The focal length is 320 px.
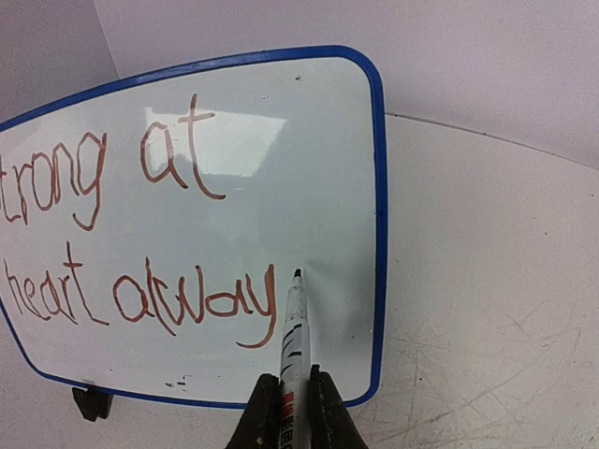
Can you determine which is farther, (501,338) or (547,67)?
(547,67)

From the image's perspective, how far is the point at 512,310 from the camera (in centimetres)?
24.0

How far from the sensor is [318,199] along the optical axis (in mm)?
148

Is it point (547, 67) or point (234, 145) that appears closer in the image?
point (234, 145)

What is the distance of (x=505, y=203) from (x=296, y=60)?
31.9cm

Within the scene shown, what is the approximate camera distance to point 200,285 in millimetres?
167

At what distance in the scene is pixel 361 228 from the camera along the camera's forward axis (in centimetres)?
15.1

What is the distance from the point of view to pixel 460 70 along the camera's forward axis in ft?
1.295

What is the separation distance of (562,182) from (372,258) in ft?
1.270

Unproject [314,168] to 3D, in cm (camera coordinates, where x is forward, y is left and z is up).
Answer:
(14.4, -1.0, 2.6)

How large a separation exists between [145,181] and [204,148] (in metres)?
0.037

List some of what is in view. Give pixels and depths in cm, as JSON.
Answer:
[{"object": "white marker", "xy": [295, 327], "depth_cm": 11.5}]

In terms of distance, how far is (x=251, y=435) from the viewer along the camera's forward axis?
62 mm

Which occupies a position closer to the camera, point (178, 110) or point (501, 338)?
point (178, 110)

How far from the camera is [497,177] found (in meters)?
0.352

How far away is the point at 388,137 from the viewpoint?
416mm

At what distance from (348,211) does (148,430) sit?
225 mm

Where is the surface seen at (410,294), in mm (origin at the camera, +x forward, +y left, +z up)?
(266, -104, -59)
